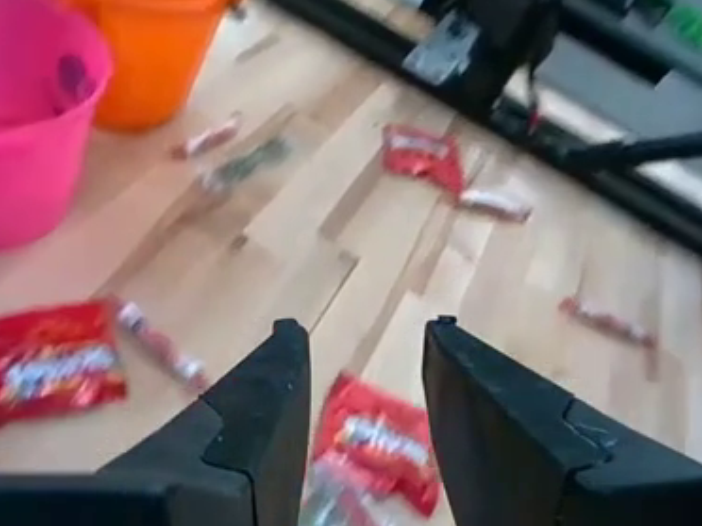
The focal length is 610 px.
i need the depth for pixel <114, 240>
approximately 414 mm
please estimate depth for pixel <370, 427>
approximately 395 mm
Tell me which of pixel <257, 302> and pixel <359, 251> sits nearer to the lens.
pixel <257, 302>
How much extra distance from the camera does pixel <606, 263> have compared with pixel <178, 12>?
approximately 233 mm
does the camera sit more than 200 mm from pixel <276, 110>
yes
